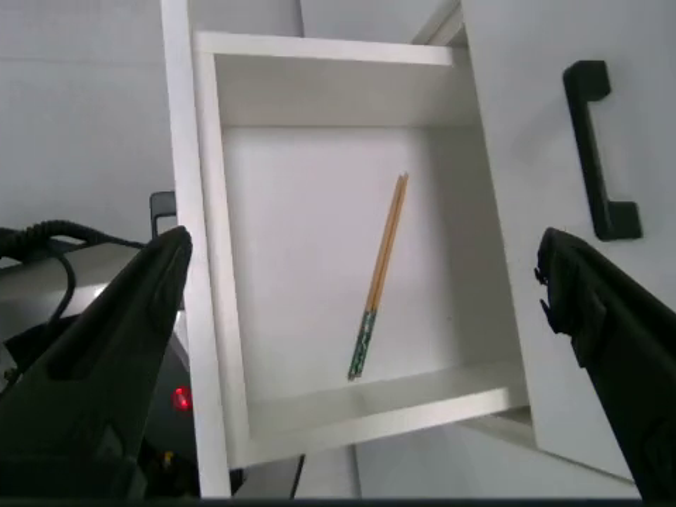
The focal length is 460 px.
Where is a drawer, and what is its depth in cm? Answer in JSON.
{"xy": [328, 114], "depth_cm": 47.8}
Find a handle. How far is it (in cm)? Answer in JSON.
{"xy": [587, 86], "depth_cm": 23.9}
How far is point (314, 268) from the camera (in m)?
0.480
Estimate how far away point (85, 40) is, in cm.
80.0
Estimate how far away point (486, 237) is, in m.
0.523
